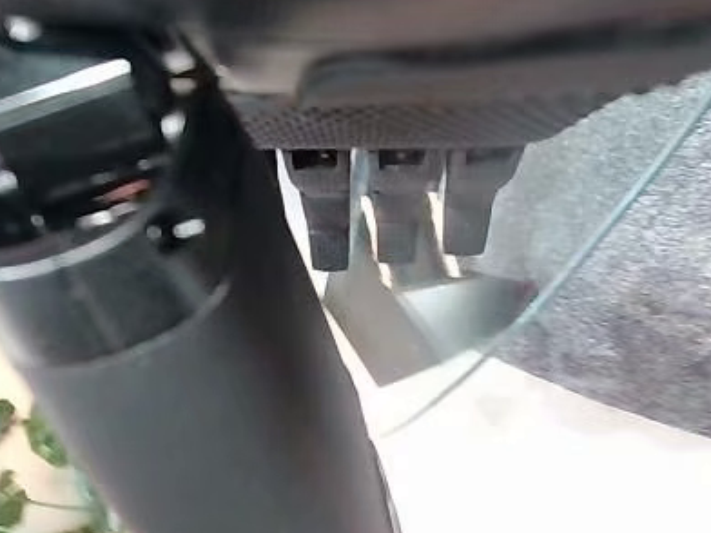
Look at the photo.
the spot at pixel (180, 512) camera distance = 7.7 cm
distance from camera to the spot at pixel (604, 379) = 71.2 cm
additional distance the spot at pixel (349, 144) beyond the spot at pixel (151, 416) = 2.1 cm
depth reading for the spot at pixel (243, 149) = 7.0 cm
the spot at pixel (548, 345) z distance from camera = 77.3 cm
